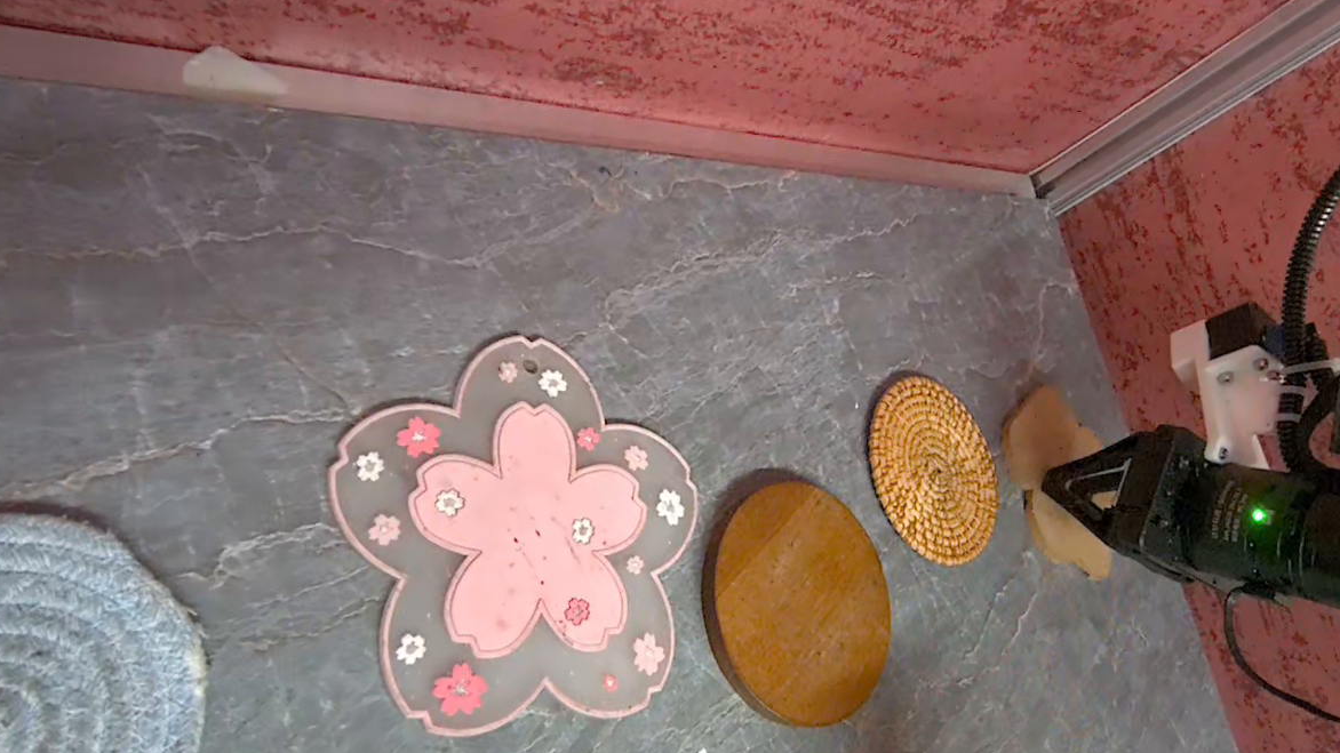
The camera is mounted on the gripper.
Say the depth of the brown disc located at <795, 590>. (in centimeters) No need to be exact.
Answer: It's about 37 centimeters away.
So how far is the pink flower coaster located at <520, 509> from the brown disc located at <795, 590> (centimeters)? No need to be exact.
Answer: Straight line: 14 centimeters.
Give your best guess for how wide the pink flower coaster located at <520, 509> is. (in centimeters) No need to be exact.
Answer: roughly 14 centimeters
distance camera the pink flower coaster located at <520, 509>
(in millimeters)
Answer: 316 millimeters from the camera.
